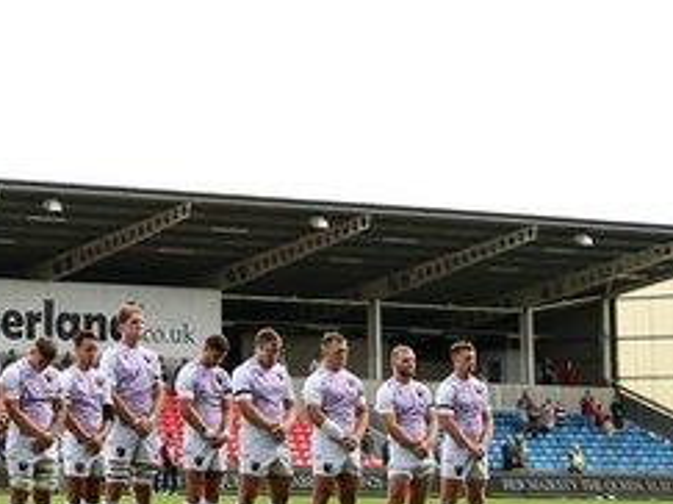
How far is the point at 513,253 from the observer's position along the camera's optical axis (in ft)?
221

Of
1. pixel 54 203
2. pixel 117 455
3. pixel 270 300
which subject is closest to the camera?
pixel 117 455

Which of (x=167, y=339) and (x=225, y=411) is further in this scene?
(x=167, y=339)

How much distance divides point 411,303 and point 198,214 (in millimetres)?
14956

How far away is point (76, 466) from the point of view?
74.5 ft

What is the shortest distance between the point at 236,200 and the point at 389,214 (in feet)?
15.6

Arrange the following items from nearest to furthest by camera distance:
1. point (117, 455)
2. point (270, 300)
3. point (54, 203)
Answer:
point (117, 455), point (54, 203), point (270, 300)

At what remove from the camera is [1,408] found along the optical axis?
72.0 feet

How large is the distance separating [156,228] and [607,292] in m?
19.3

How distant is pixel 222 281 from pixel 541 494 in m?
13.0

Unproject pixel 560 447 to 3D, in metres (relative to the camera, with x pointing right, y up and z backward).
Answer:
(6.43, -5.61, -68.11)

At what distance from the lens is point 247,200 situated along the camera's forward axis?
58.7 m

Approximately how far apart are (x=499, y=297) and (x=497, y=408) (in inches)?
218

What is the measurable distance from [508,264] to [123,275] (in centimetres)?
1130

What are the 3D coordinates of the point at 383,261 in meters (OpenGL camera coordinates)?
(1.35, -0.28, -67.73)

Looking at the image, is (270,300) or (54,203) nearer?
(54,203)

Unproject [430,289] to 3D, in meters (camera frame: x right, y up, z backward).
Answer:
(2.87, -1.14, -72.05)

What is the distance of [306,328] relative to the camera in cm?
7386

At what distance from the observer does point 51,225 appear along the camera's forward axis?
59776 millimetres

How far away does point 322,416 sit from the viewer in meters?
23.5

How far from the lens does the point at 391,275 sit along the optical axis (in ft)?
229

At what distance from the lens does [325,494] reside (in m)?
23.3

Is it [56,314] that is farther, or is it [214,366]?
[56,314]
